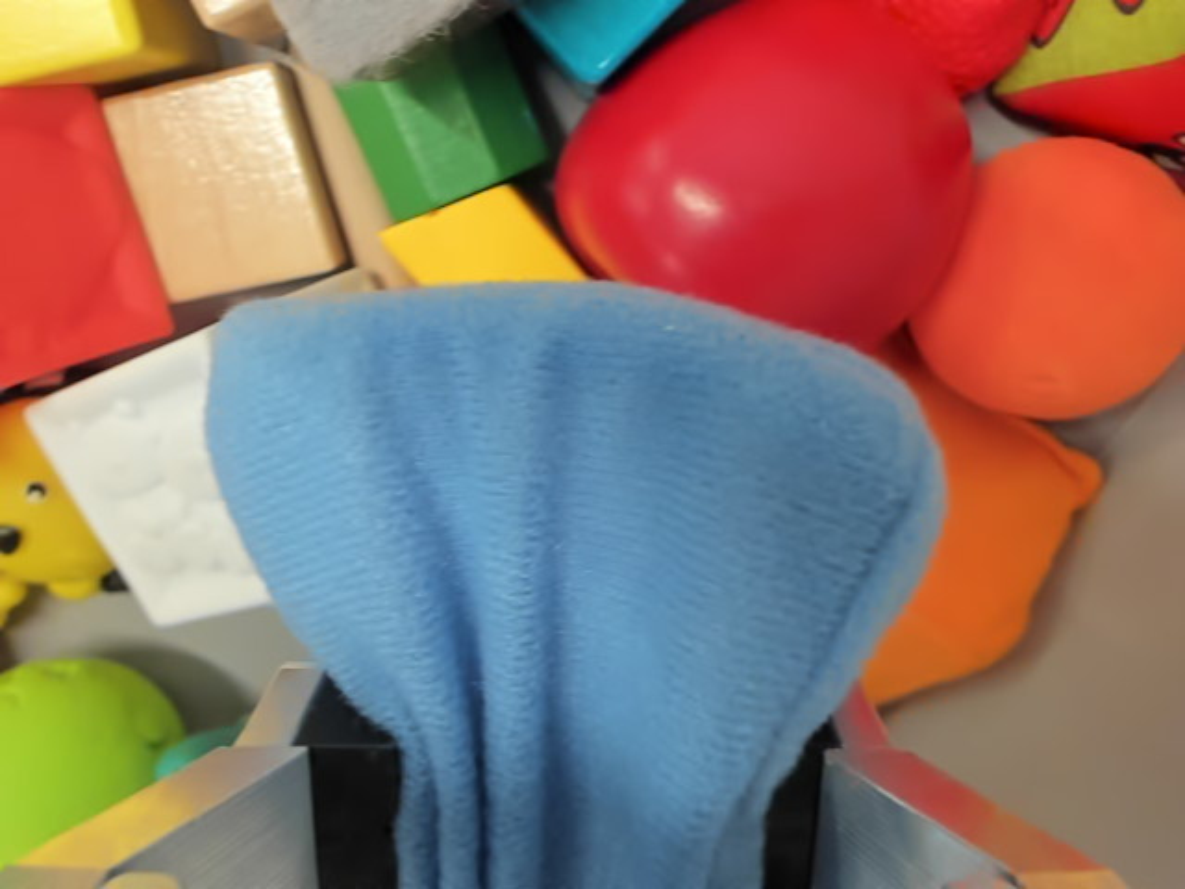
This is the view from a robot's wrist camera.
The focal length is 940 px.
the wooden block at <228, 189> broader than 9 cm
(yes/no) No
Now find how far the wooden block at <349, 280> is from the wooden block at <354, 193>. 2.0 cm
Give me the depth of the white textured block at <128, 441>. 19.3 cm
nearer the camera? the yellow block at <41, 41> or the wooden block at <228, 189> The yellow block
